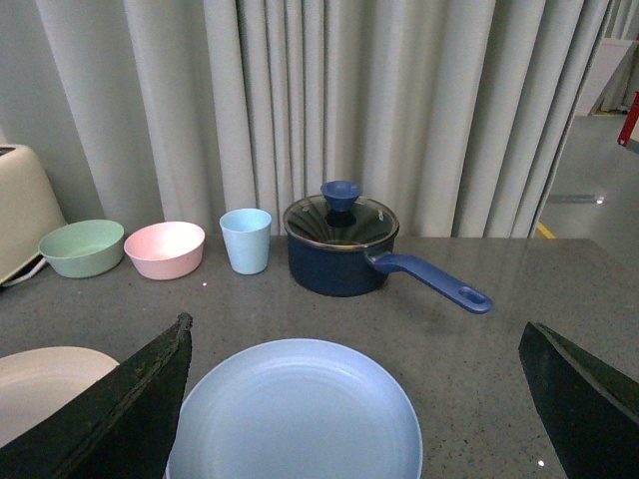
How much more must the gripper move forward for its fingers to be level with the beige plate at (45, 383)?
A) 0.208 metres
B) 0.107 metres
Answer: A
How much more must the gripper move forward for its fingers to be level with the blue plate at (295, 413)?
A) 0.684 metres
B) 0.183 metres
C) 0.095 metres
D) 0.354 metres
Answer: B
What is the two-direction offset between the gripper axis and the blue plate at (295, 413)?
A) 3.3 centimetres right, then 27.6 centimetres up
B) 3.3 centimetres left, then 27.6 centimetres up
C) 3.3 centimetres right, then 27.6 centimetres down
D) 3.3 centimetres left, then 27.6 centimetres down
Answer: D
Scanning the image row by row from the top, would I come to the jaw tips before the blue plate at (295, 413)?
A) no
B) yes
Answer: B
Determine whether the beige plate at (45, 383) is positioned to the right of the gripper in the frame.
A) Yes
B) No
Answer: B
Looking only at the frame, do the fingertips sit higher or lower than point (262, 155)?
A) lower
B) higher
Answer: A
